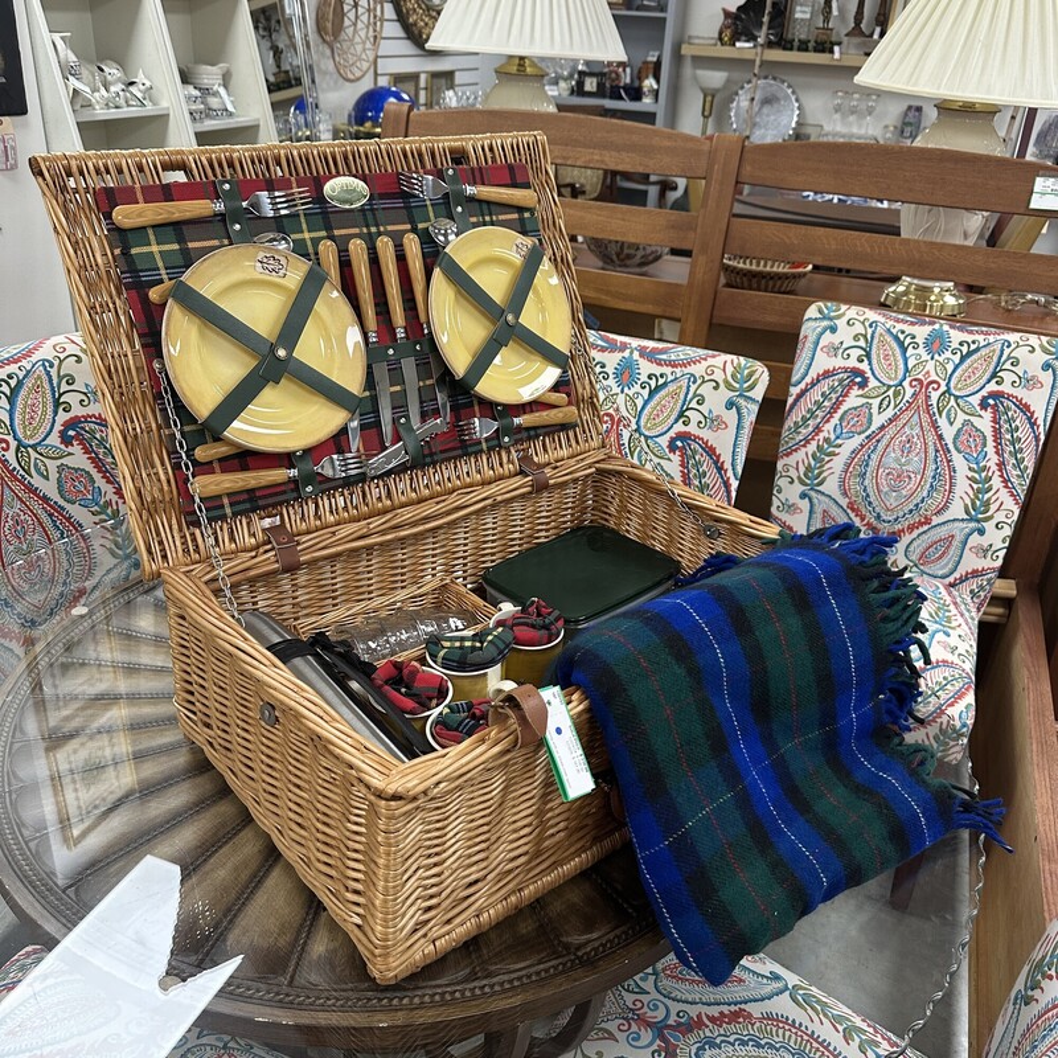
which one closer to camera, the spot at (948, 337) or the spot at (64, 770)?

spot at (64, 770)

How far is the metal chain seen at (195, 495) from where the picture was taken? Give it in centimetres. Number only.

127

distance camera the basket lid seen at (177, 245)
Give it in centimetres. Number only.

127

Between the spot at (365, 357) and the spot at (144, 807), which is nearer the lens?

spot at (144, 807)

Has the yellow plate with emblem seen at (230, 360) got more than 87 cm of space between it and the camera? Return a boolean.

True

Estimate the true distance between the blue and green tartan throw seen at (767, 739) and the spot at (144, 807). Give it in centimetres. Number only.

52

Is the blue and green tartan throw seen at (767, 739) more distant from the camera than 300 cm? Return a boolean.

False

